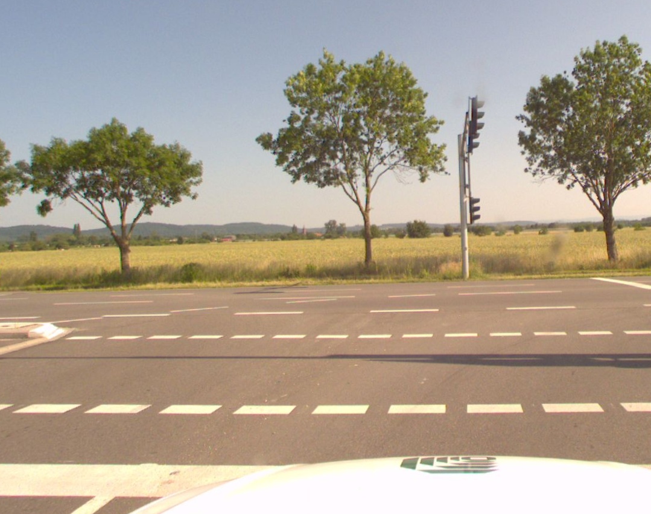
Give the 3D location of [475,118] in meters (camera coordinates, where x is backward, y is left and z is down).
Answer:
(-18.25, -4.92, -4.43)

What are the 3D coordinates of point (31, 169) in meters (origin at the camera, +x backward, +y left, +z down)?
(-34.58, 15.06, -4.68)

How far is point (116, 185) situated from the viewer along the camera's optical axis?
1435 inches

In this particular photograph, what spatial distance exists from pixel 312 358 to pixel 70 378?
272 cm

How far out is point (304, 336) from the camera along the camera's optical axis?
968cm

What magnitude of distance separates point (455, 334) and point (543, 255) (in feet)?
100

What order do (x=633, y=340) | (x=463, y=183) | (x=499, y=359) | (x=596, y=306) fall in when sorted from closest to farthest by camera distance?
1. (x=499, y=359)
2. (x=633, y=340)
3. (x=596, y=306)
4. (x=463, y=183)

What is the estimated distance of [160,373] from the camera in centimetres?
743

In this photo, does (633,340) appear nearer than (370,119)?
Yes

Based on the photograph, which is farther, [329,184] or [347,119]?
[329,184]

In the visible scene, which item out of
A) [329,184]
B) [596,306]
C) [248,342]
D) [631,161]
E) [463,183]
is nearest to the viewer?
[248,342]

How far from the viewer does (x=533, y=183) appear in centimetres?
3252

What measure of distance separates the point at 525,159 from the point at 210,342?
28463 mm

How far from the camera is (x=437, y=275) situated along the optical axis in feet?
92.4

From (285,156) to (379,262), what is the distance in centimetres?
1010

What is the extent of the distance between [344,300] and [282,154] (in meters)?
18.5

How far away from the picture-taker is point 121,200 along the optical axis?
38.2m

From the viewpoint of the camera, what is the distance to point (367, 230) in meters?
33.8

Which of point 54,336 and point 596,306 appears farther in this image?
point 596,306

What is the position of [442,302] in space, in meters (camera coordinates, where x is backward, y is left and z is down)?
(-14.16, -2.94, 1.11)

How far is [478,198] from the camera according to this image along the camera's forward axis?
24.2 meters

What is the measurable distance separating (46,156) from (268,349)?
29872mm

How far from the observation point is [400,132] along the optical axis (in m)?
30.4
